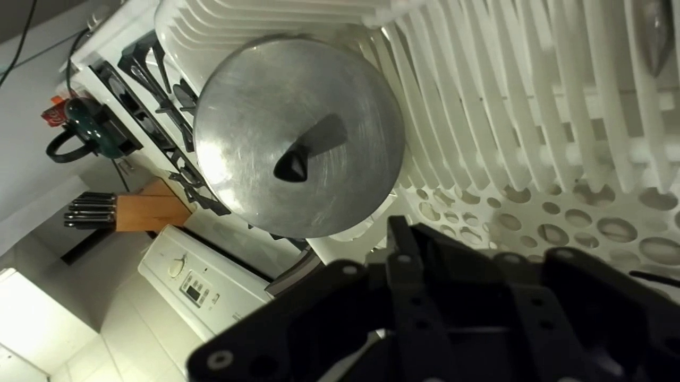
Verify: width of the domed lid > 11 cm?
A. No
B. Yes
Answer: B
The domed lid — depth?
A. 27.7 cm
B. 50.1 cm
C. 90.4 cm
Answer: A
